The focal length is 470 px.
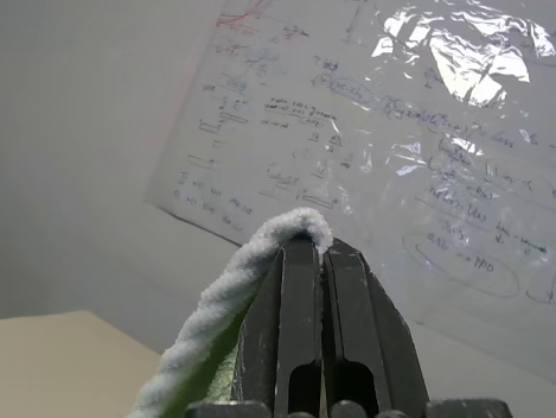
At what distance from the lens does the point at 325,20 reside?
1.351 m

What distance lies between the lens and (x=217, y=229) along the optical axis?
135.9cm

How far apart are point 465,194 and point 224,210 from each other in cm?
65.1

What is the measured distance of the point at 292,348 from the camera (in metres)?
0.084

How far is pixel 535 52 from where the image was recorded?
1180 mm

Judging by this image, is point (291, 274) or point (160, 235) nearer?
point (291, 274)

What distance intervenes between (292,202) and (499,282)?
22.00 inches

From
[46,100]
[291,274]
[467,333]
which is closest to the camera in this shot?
[291,274]

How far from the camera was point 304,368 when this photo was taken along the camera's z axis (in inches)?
3.18

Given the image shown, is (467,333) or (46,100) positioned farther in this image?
(46,100)

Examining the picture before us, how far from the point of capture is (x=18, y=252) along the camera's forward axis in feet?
5.065

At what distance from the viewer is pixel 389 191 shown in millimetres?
1241

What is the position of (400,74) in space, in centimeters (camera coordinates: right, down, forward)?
(33.1, -36.5, 127.3)

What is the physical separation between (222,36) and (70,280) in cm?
90.6

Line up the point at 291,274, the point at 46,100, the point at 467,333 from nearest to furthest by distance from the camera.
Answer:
the point at 291,274, the point at 467,333, the point at 46,100

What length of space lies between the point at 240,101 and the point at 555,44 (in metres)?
0.840

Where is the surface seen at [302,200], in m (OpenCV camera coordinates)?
(0.069, -0.025, 1.301)

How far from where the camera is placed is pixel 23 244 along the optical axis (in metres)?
1.541

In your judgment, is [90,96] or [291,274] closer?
[291,274]

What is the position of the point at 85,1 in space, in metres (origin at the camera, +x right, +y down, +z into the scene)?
(-0.665, -0.718, 1.589)

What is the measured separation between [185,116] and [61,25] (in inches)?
24.46

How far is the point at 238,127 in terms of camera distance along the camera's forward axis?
4.532ft

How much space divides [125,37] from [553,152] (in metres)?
1.309
